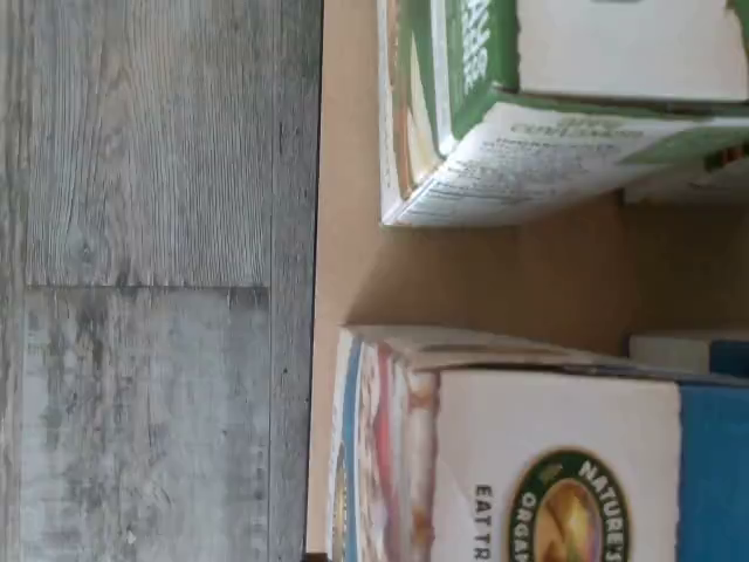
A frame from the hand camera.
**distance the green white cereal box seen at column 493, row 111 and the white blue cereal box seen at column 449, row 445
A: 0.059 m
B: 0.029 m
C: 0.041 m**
A

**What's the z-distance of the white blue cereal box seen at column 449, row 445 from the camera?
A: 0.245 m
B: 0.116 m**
B

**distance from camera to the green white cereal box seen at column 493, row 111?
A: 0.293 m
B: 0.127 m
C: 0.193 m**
B

